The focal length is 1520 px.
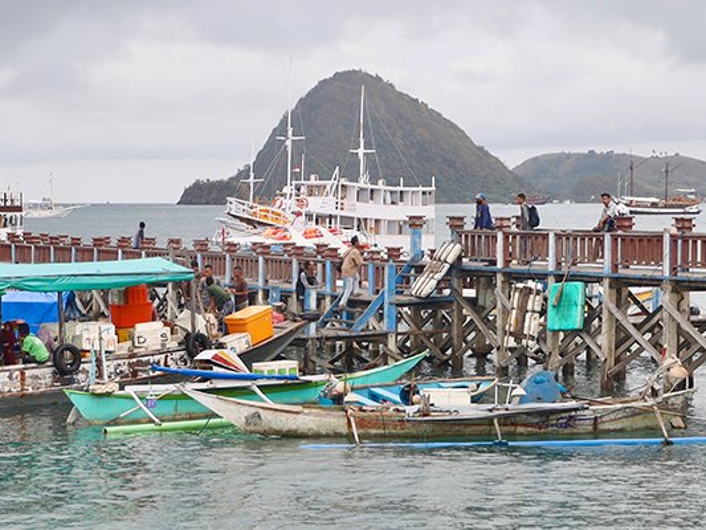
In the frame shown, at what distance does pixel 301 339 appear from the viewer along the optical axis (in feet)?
106

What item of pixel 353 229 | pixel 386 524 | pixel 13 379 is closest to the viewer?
pixel 386 524

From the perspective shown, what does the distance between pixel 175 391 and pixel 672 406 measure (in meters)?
8.35

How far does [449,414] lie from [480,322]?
9.39 m

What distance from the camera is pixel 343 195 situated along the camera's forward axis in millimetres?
64382

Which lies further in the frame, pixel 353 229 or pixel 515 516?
pixel 353 229

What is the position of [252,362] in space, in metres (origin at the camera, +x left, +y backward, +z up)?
(2.07, -31.26, -2.00)

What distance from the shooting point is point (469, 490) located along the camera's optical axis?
2114 centimetres

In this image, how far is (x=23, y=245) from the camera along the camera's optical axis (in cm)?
4836

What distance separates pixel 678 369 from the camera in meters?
24.9

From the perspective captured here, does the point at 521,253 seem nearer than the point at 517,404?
No

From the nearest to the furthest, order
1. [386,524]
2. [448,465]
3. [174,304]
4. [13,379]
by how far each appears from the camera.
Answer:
1. [386,524]
2. [448,465]
3. [13,379]
4. [174,304]

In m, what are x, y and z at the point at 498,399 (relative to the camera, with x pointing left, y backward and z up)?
(-2.52, -26.26, -2.33)

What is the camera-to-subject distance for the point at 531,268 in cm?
3125

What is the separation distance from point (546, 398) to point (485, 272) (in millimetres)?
7711

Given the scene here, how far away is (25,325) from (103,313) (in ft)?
14.2

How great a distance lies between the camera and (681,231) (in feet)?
91.5

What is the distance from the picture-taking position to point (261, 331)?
31442 mm

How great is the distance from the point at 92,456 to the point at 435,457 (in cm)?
538

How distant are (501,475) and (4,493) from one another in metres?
7.09

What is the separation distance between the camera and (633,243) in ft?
93.8

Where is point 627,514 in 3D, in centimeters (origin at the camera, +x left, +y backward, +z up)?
(-358, -1978, -326)

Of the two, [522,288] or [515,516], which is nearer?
[515,516]
